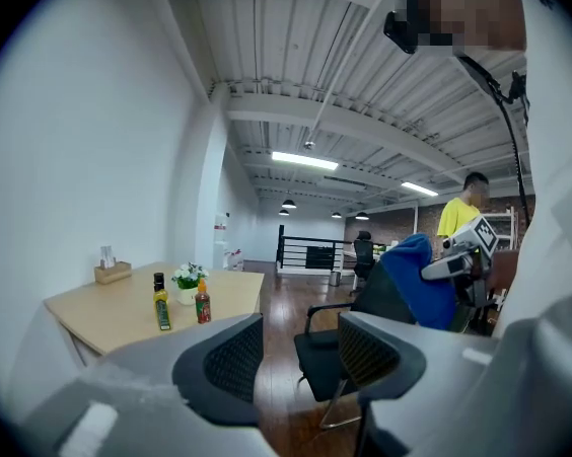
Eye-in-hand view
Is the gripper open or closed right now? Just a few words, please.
It's open.
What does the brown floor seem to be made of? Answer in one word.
Wood
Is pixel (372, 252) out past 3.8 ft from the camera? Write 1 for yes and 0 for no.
1
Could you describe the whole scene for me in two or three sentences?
This is a wide view of a large indoor space with white walls, a white beamed ceiling and a dark wooden floor, seen past the gripper's jaws. On the left, a light-coloured table holds two bottles, a potted plant with white flowers and a small holder, while a dark chair stands near the middle. On the right, a robotic arm is by a blue cloth draped over the chair, and a person in a yellow top is behind it.
